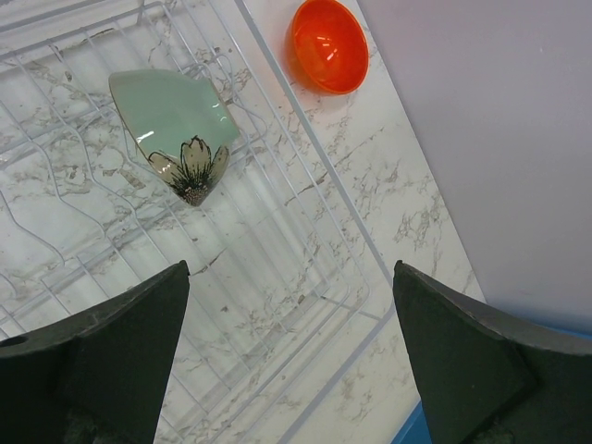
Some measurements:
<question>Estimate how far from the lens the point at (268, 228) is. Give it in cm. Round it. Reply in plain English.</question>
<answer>In this image, the depth of the point at (268, 228) is roughly 43 centimeters.</answer>
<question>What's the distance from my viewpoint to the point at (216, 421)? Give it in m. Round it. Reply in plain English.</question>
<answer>The point at (216, 421) is at a depth of 0.39 meters.</answer>
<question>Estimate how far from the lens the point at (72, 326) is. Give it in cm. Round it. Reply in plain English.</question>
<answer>The point at (72, 326) lies at roughly 8 centimeters from the camera.</answer>
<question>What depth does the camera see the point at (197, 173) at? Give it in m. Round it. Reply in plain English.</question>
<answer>The point at (197, 173) lies at roughly 0.27 meters from the camera.</answer>
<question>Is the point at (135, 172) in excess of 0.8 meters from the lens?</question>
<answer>no</answer>
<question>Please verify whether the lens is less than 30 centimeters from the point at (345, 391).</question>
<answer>no</answer>
